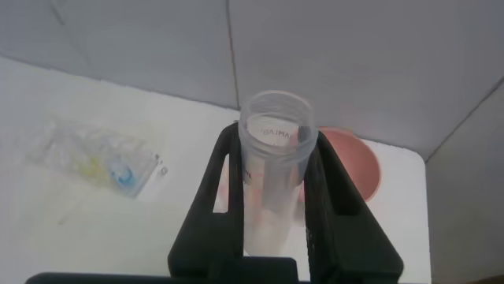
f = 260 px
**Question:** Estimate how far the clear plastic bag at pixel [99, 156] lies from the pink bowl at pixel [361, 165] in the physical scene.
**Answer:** 50.0 cm

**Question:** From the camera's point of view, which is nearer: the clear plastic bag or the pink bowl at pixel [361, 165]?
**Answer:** the pink bowl

